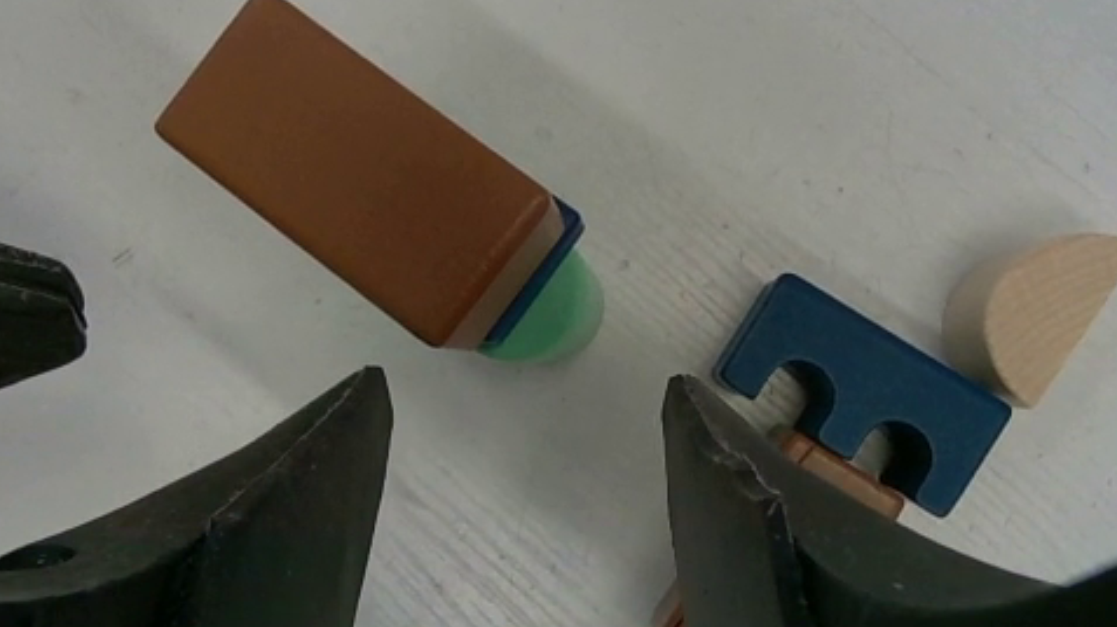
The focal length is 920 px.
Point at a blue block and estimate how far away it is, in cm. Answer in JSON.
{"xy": [867, 382], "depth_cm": 20.4}
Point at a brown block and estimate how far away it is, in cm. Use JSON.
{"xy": [324, 143], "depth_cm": 14.1}
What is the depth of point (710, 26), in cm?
24.4
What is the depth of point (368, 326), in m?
0.246
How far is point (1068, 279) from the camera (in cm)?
20.2
